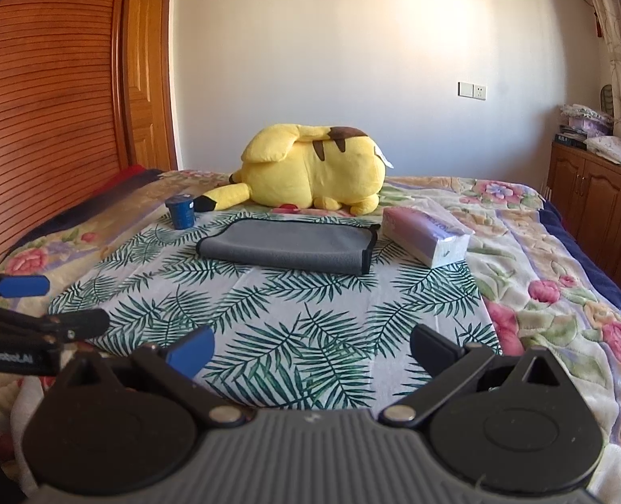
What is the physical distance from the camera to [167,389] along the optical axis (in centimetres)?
6.4

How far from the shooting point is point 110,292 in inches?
15.77

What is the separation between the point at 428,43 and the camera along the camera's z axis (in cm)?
126.8

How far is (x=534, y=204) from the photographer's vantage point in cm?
76.1

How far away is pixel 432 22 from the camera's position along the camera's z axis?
1193 millimetres

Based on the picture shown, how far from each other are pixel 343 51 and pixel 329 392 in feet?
5.676

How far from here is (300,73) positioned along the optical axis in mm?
1528

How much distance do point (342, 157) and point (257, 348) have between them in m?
0.541

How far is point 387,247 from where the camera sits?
53.1 centimetres

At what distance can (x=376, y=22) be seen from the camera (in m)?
1.278

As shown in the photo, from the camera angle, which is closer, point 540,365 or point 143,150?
point 540,365

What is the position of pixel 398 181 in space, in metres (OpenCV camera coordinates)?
(0.287, -0.234, 0.930)

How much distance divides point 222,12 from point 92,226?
1.672 m

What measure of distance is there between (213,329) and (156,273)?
18.6cm

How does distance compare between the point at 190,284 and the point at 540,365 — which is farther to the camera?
the point at 190,284

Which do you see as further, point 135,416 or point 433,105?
point 433,105

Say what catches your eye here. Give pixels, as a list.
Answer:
- wooden wardrobe (52,115)

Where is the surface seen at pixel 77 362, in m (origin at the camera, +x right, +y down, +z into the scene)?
(-0.073, 0.034, 0.066)
